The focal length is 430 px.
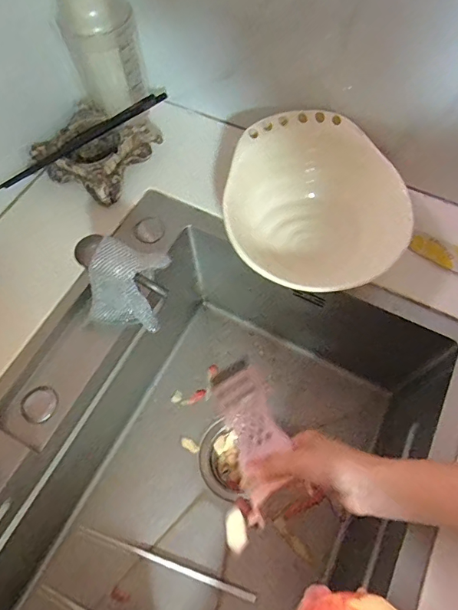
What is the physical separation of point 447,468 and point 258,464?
0.529ft

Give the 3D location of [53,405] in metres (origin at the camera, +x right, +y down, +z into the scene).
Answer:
(-0.194, 0.109, 0.497)

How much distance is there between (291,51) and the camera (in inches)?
19.13

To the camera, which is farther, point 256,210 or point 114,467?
point 114,467

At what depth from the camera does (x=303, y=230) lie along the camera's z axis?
52.0 cm

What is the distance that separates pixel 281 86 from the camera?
20.62 inches

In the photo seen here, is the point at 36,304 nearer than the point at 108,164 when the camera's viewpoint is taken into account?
No

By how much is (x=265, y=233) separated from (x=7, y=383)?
0.332 m

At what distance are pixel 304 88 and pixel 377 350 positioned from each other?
14.05 inches

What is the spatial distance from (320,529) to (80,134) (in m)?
0.613

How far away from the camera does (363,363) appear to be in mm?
633

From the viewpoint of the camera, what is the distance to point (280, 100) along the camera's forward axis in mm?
537

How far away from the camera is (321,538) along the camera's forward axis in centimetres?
59.1

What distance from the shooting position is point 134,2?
54.3 cm

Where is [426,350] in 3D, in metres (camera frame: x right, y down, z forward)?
(0.243, 0.055, 0.529)

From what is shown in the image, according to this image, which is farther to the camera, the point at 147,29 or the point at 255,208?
the point at 147,29

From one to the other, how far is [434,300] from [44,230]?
0.513m

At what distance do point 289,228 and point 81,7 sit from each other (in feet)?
1.132

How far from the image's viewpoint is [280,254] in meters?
0.514

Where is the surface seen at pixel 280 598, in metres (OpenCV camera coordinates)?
(0.064, 0.358, 0.562)

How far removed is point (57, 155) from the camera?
55.1cm
